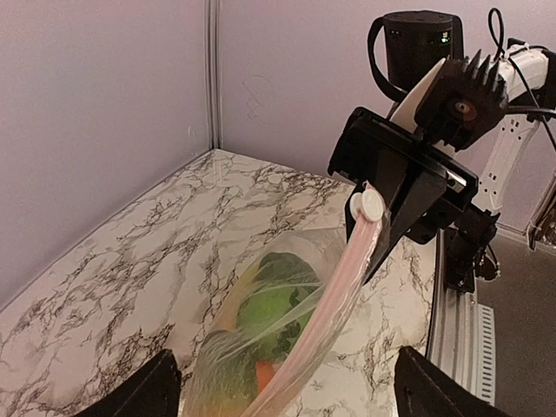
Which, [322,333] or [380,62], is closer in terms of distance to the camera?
[322,333]

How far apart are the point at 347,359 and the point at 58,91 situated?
0.695 metres

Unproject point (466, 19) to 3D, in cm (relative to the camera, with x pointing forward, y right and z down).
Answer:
(46.7, 40.8, -43.4)

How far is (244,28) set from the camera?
70.7 centimetres

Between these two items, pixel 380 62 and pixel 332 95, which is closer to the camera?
pixel 380 62

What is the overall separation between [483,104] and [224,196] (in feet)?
2.116

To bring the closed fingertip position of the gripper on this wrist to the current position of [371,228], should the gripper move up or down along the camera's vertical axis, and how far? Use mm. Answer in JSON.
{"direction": "up", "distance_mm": 46}

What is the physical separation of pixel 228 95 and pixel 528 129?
0.790 metres

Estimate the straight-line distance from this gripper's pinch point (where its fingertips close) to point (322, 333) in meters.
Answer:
0.025

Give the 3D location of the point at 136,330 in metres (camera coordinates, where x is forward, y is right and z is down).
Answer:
(0.399, -0.232, 0.184)

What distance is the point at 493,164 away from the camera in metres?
0.420

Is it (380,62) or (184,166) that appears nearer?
(380,62)

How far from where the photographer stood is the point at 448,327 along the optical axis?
42.4cm

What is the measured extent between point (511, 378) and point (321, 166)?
710mm

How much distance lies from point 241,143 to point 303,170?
0.224m

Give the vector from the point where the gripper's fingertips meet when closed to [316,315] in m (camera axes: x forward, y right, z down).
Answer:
(0.023, 0.013, -0.011)

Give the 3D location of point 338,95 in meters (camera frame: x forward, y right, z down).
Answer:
(0.705, 0.141, -0.306)

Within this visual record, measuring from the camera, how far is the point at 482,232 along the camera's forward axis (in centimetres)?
46.1

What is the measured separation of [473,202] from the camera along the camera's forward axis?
1.521 ft

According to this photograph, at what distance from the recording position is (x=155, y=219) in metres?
0.620

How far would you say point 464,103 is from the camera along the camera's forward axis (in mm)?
113

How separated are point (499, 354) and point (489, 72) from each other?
49.6cm

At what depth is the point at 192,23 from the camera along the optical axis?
67.2 centimetres

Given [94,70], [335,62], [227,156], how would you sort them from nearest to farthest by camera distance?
[94,70]
[335,62]
[227,156]

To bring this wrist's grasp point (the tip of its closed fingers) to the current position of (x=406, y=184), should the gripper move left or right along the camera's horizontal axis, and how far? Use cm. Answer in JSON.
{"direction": "right", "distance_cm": 7.4}

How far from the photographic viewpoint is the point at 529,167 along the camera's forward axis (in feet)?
1.828

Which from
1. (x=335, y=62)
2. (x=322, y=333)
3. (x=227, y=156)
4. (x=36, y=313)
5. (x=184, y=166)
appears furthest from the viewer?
(x=227, y=156)
